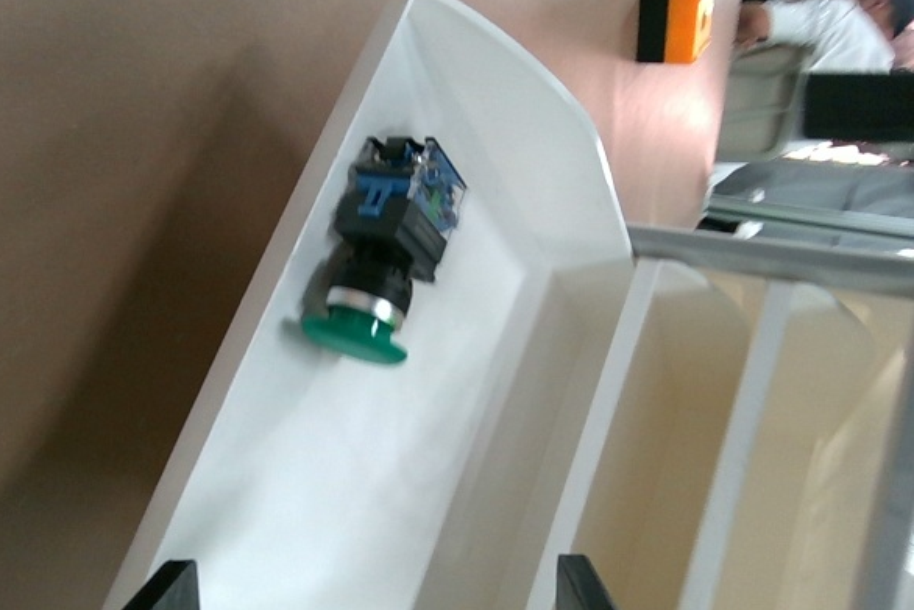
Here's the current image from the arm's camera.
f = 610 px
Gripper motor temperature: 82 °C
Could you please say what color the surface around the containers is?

Brownish or tan

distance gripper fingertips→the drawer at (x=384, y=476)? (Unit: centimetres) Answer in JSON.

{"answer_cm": 12.4}

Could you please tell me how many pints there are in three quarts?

There are six pints in three quarts.

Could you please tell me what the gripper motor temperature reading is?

82 °C

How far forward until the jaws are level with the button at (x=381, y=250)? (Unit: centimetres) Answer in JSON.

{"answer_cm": 5.7}

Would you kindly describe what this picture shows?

A black electrical part with a round green cap lies in a white bin, with more pale compartments beside it and a person partly visible in the background.

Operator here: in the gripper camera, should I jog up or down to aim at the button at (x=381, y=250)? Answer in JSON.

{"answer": "up"}

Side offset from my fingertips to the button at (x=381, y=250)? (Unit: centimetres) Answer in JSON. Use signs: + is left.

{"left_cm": 0.3}

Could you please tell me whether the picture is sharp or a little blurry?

A little blurry

